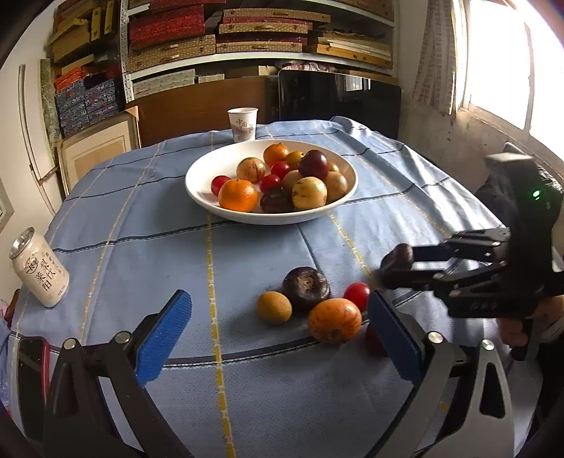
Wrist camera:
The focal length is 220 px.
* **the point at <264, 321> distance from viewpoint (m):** 0.172
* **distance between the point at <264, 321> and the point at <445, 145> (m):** 1.641
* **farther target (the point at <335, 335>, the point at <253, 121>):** point at <253, 121>
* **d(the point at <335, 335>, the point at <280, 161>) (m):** 0.262
